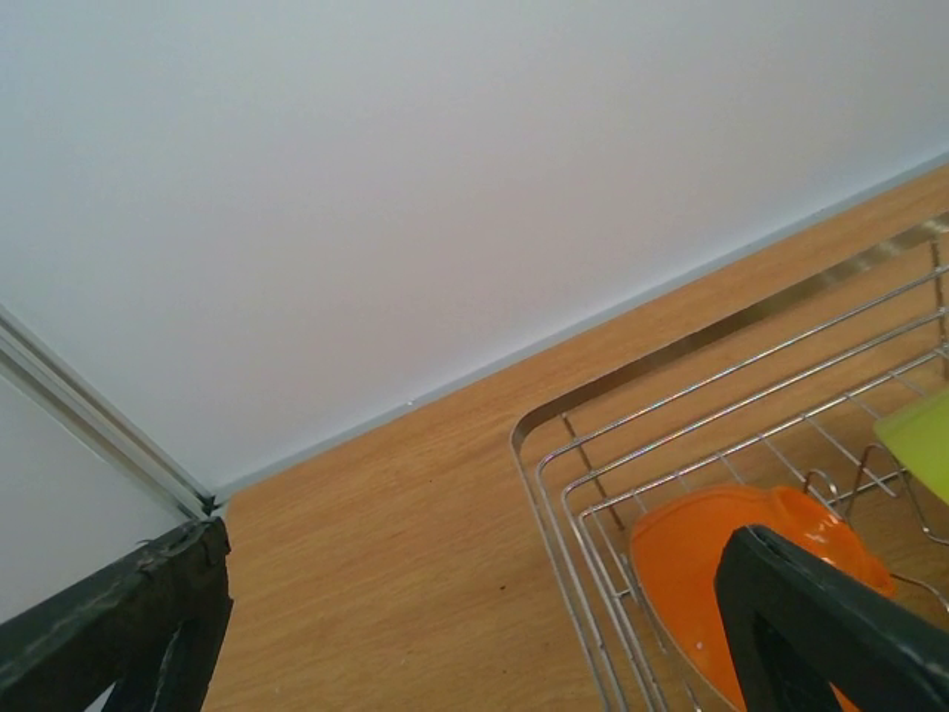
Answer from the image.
1. to reach the orange bowl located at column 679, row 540 do the jaws go right? Return a boolean.
true
2. What's the horizontal offset of the dish rack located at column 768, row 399 from the tool tip in this view? Roughly is fine. Don't use digits.
right two hundred twelve millimetres
